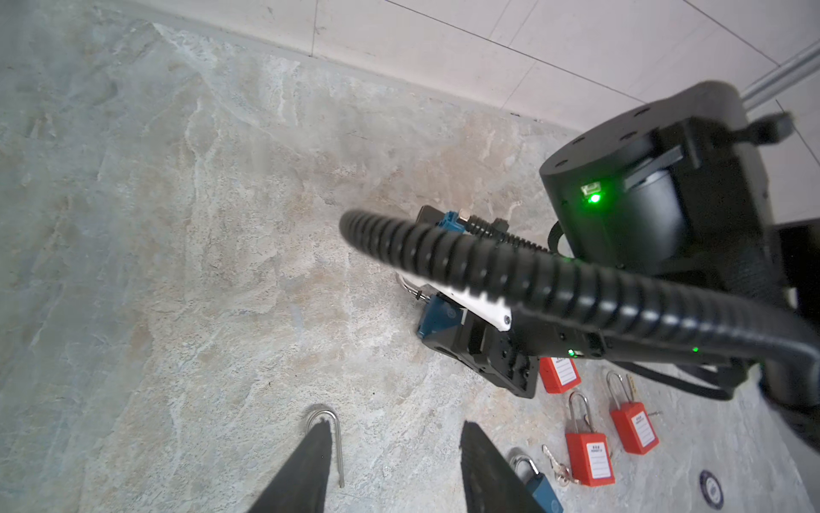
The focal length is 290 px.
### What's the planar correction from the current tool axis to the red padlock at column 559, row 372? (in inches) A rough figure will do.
The gripper should go 8 inches right and 6 inches down.

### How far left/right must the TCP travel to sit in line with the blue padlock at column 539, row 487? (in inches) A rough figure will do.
Should be 6 inches right.

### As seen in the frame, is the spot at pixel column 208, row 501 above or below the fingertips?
The spot at pixel column 208, row 501 appears below the fingertips in the frame.

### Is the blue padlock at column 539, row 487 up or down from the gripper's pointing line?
You'd move down.

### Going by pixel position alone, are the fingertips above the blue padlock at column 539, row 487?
Yes.

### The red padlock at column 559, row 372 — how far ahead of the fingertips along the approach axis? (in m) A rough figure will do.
Approximately 0.18 meters.

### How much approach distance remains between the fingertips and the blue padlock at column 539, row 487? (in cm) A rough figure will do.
About 10 centimeters, forward only.

